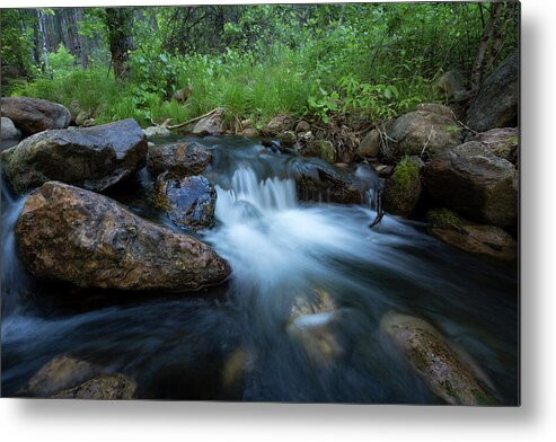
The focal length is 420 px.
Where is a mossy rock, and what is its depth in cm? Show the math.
Location: (403, 188)
Edges: (396, 214), (408, 159)
Size in the image = sqrt((408 - 396)^2 + (214 - 159)^2) = 56 px
True size ≈ 30.1 cm
Depth = focal length * true size / size in the image = 420 * 30.1 / 56 = 225.8 cm
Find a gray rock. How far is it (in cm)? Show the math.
Location: (475, 184)
Edges: (432, 159), (517, 209)
Size in the image = sqrt((517 - 432)^2 + (209 - 159)^2) = 99 px
True size ≈ 49.9 cm
Depth = focal length * true size / size in the image = 420 * 49.9 / 99 = 211.7 cm
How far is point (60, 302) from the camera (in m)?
1.84
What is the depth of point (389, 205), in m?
2.22
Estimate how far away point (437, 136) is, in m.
2.22
